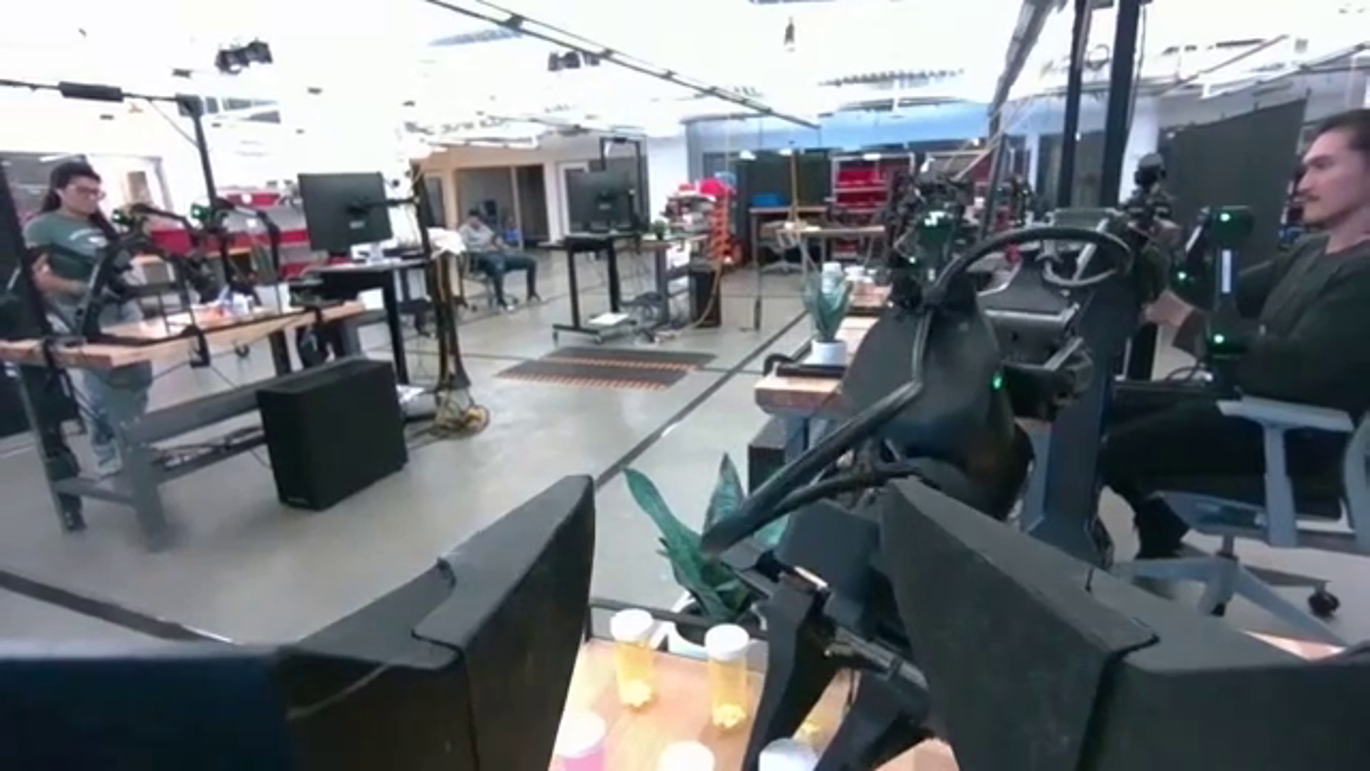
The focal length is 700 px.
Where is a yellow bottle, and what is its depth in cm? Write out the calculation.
Position in the image: (630, 624)
Edge pixels: (632, 611), (632, 707)
Size in pixels = 707 - 611 = 96 px
Physical size ~ 6.4 cm
Depth = focal length * physical size / size in pixels = 700 * 6.4 / 96 = 46.7 cm
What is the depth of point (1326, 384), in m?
1.564
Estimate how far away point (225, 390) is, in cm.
323.6
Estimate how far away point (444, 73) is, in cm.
538.8
